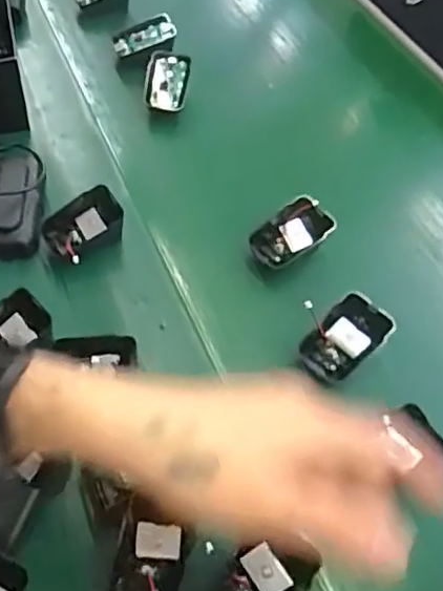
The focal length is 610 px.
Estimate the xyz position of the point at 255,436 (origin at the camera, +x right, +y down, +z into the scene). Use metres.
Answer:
(0.012, 0.060, 0.277)

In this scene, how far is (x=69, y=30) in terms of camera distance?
727mm

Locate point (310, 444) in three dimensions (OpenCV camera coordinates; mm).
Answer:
(35, 64, 279)

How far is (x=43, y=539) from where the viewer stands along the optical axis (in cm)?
38.6

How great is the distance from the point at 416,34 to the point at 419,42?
0.036 feet

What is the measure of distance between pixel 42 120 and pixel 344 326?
1.196ft

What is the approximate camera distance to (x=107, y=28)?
732 mm

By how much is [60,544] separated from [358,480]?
212 millimetres

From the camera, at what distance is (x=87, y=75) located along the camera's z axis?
2.257 ft

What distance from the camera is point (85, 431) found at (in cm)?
27.5

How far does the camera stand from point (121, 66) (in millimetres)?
673

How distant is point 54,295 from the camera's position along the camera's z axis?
509 millimetres

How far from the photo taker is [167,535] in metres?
0.39

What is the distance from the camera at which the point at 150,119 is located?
632 millimetres

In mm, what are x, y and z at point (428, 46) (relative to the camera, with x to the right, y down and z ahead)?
(238, -298, 759)
